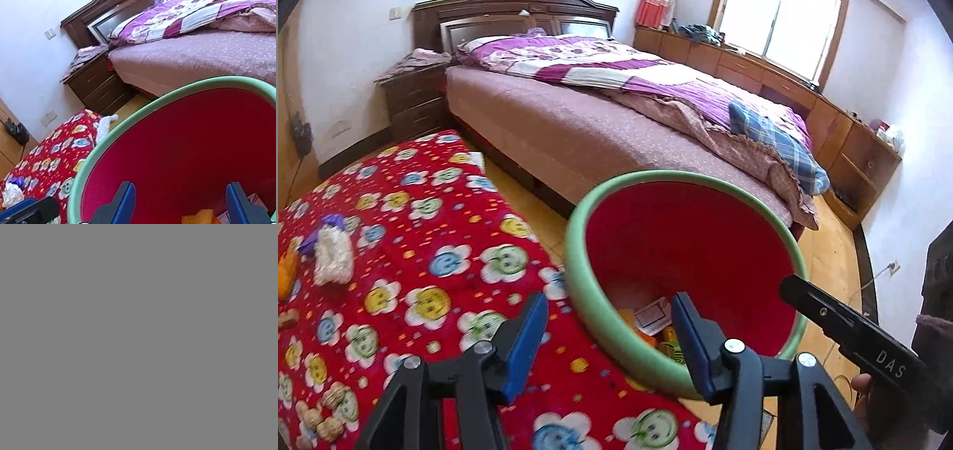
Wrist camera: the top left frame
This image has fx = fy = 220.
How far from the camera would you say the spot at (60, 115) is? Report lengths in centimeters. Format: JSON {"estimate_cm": 210.1}
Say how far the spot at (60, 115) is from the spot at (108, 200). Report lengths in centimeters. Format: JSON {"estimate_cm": 199.9}
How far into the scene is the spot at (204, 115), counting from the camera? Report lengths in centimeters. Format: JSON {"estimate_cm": 27.3}
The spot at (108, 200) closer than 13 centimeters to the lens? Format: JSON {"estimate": false}
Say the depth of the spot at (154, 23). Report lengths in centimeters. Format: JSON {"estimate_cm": 155.9}
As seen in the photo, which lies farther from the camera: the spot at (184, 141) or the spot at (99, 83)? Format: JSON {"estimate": "spot at (99, 83)"}
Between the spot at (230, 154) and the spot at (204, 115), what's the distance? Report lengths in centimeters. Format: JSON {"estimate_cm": 7.3}
